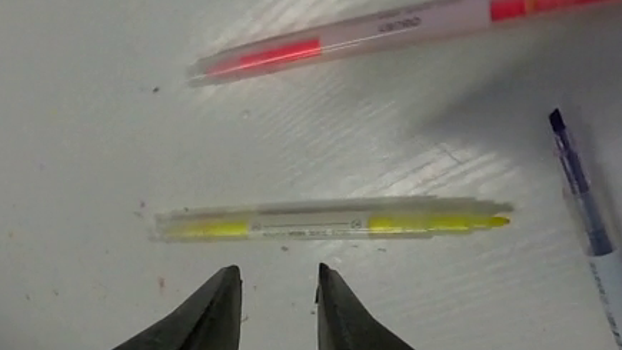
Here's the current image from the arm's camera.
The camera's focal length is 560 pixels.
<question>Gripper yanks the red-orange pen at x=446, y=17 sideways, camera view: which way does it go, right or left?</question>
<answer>left</answer>
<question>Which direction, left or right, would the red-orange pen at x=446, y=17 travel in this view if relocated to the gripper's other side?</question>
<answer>left</answer>
